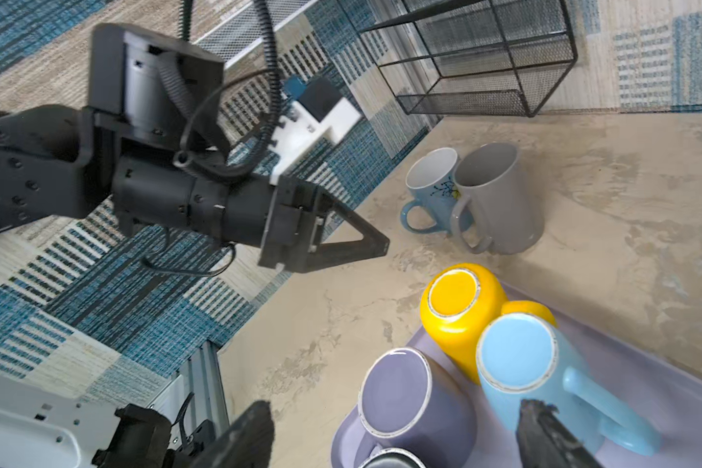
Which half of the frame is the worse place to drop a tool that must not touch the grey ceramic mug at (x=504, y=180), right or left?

Right.

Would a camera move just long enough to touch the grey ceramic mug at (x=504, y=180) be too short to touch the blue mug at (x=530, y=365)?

No.

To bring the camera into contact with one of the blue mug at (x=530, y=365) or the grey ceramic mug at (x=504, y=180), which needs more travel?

The grey ceramic mug.

